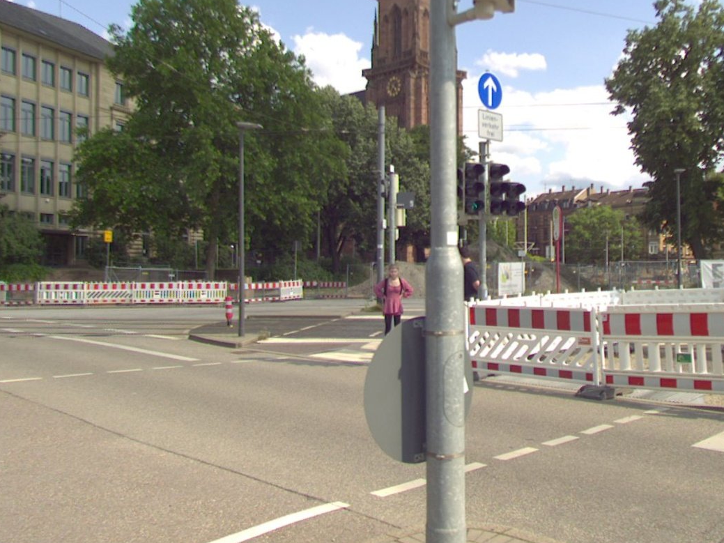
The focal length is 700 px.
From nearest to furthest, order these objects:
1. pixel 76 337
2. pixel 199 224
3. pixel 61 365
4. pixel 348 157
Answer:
pixel 61 365 < pixel 76 337 < pixel 199 224 < pixel 348 157

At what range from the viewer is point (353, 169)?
52.8 m

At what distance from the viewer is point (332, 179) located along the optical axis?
164 ft

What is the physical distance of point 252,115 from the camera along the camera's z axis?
48718 millimetres

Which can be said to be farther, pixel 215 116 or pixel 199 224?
pixel 199 224

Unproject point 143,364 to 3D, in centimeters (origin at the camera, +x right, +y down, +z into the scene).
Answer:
(-377, 157, 1264)

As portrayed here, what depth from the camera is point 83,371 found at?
11582 mm

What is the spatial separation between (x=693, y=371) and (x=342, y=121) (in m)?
49.7

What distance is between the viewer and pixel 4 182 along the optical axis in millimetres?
59770

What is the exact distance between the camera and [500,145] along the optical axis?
10.8 meters

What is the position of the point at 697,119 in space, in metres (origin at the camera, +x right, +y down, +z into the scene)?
(21.62, -9.52, 42.61)

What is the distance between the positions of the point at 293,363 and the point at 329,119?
4534cm

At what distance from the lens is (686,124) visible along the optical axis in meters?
41.0

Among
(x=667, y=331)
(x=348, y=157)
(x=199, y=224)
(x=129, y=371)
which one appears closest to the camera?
(x=667, y=331)

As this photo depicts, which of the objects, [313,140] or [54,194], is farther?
[54,194]

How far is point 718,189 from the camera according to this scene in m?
44.5

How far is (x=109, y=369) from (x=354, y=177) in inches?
1659

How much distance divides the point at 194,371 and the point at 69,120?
5635cm

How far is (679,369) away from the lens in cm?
1113

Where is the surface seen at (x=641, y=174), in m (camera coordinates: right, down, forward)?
(19.18, -6.45, 45.84)

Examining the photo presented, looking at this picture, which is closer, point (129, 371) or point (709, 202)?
point (129, 371)

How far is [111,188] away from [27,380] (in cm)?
3639

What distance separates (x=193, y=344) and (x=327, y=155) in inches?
1367
